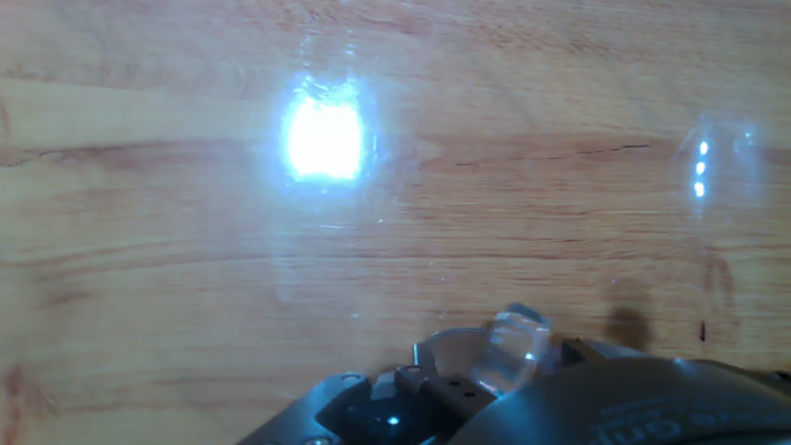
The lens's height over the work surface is 366 millimetres.
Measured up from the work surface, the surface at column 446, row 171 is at 0 millimetres.
